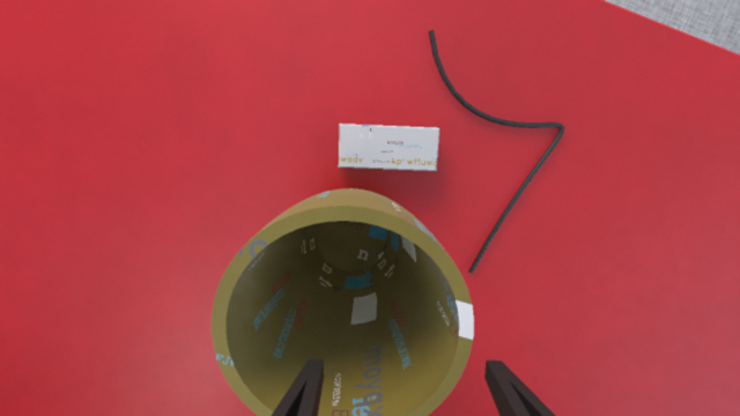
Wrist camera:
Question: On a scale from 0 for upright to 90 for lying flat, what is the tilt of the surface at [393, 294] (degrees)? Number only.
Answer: 11

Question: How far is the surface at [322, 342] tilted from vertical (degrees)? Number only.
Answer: 7

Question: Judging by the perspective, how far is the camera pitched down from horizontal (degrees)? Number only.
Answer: 78

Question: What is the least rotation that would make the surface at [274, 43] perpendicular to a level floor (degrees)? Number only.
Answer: 90

